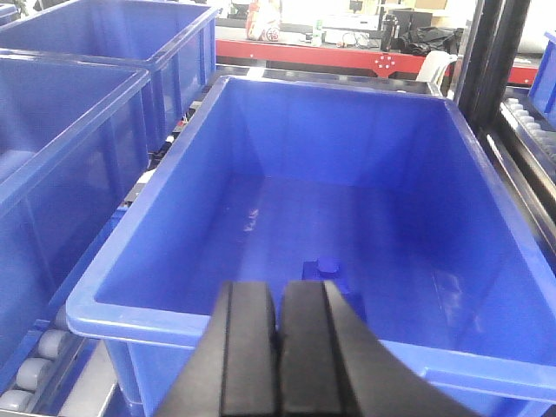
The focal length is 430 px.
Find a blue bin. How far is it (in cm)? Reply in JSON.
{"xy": [261, 104], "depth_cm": 65.6}
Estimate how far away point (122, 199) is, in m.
0.642
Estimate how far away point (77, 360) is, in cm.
45.9
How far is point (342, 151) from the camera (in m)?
0.679
